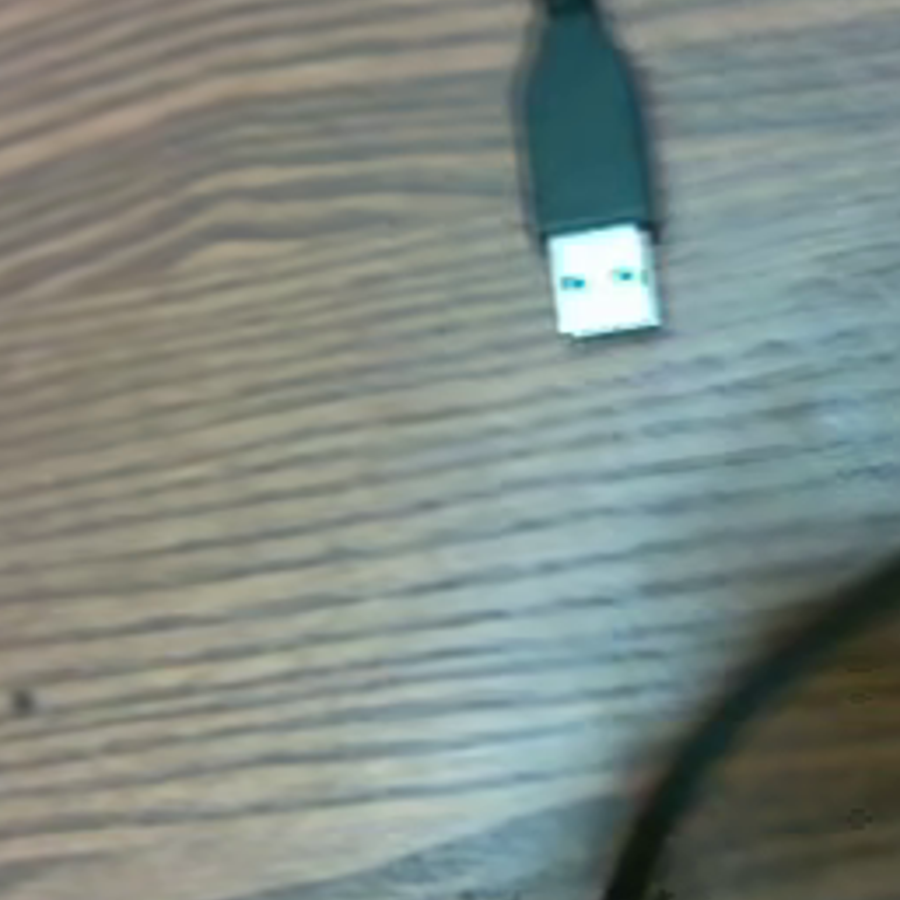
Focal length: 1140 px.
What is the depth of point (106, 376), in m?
0.16
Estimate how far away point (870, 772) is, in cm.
14.0
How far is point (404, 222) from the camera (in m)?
0.15
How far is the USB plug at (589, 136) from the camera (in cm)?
15.0
